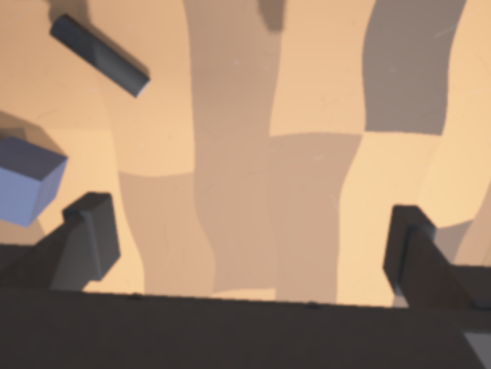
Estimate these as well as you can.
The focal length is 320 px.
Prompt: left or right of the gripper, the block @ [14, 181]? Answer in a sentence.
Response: The lateral correction needed for the block @ [14, 181] is to the left.

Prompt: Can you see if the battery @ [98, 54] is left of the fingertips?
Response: yes

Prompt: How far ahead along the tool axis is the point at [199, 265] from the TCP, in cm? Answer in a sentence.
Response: Counting only the direction the gripper points, the point at [199, 265] is ahead of the jaw tips by 10.8 cm.

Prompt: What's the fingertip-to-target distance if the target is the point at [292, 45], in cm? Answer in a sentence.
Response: From the end effector fingertips to the point at [292, 45] it is 12.0 cm.

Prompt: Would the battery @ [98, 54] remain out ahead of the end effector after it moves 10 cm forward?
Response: no

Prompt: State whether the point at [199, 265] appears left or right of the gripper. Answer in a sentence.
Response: Aligning the TCP with the point at [199, 265] requires a shift to the left.

